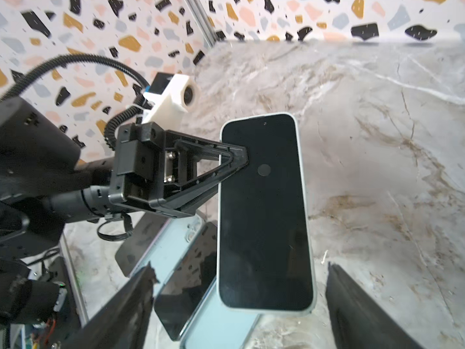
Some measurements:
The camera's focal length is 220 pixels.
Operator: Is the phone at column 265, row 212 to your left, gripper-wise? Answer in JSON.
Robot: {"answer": false}
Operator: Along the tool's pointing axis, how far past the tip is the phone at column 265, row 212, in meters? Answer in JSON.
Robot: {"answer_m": 0.077}
